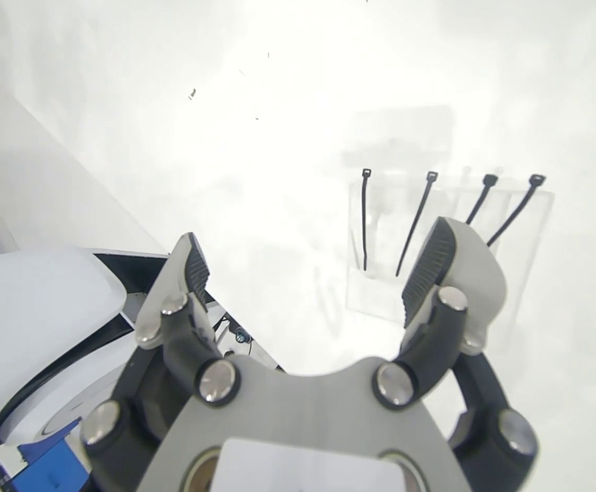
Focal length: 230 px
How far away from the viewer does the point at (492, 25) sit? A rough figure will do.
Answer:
10 centimetres
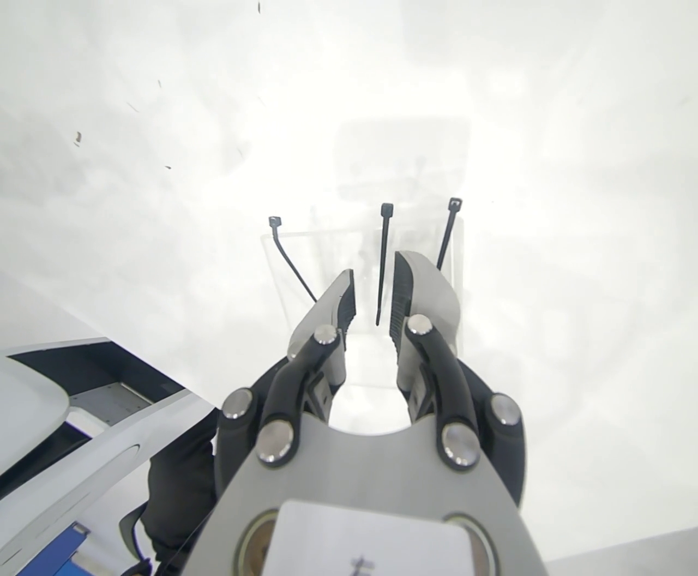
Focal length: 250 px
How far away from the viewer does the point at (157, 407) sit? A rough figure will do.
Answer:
40 centimetres
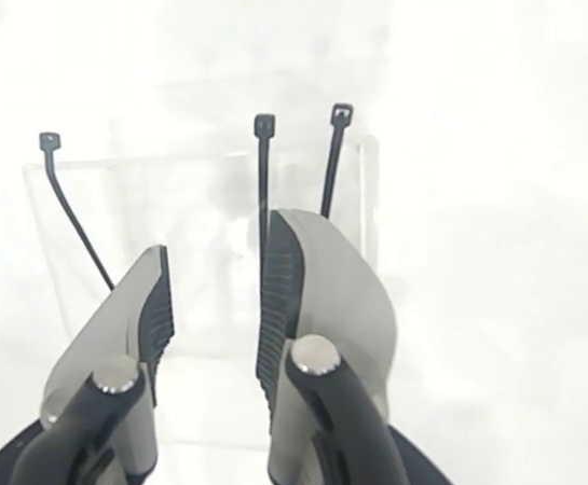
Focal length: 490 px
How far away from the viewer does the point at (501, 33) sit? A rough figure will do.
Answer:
14 centimetres
